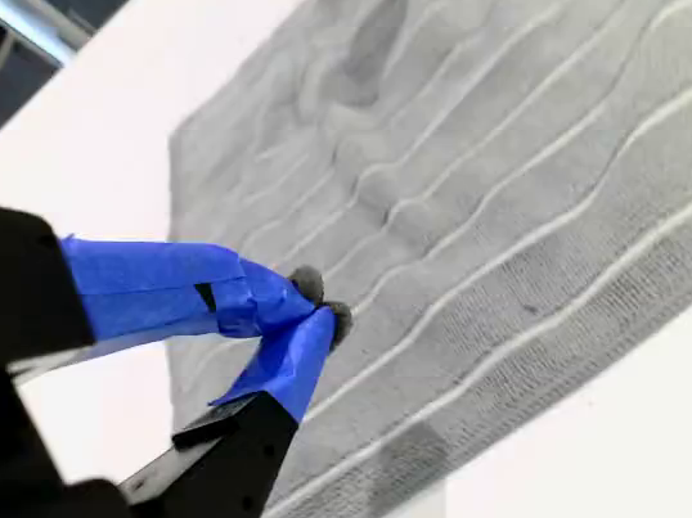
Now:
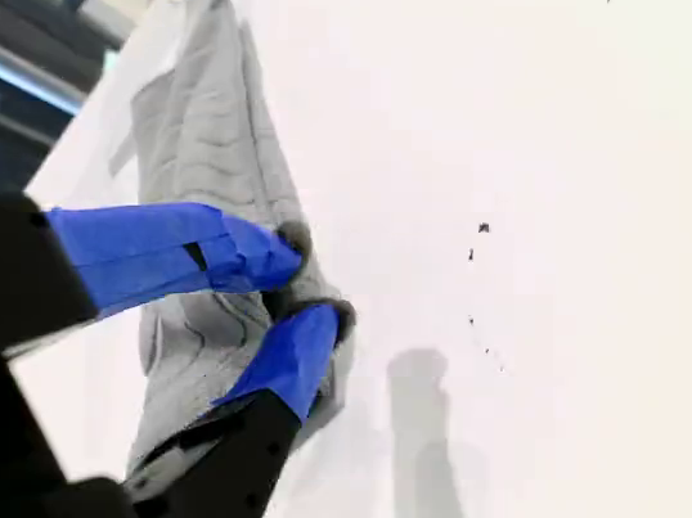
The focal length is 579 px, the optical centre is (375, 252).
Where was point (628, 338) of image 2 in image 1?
out of view
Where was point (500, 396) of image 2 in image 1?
[596, 448]
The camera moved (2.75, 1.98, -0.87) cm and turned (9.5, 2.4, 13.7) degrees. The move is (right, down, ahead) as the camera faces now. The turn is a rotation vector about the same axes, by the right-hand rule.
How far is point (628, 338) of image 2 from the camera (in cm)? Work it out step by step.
Same point in image 1: out of view, so can't triangulate
Depth by eye ≈ 12.1 cm
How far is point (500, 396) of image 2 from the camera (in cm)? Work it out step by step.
Same point in image 1: (596, 448)
Lens distortion: small
Corrected for the turn = (596, 448) rotated by (-9.5, -2.4, -13.7) degrees = (636, 497)
Parallax in x = 636 - 500 = 136 px
Pixels from centre = 636 - 375 = 261 px
Depth = (focal length × move right - pixels from centre × move ahead) / parallax = (579 × 2.75 - 261 × (-0.87)) / 136 = (1592.25 - (-227.07)) / 136 = 1819.32 / 136 = 13.4 cm
